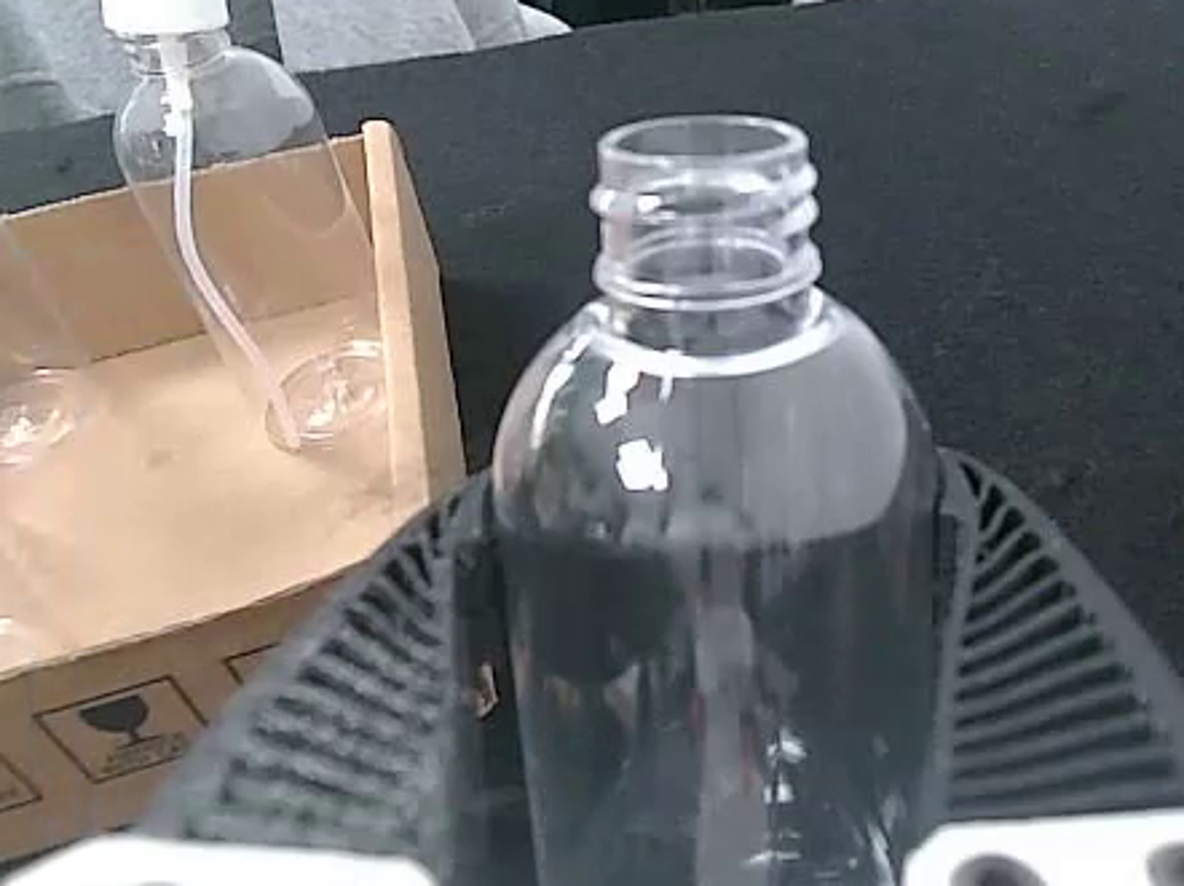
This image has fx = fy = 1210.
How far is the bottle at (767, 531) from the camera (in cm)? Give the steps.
Physical size: about 4.0 cm
Edges: (499, 531), (930, 531)
Apparent size = 930 - 499 = 431 px
Distance = focal length * physical size / apparent size = 1210 * 4.0 / 431 = 11.2 cm
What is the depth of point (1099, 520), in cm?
24.7
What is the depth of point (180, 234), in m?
0.259
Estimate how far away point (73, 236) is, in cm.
30.4
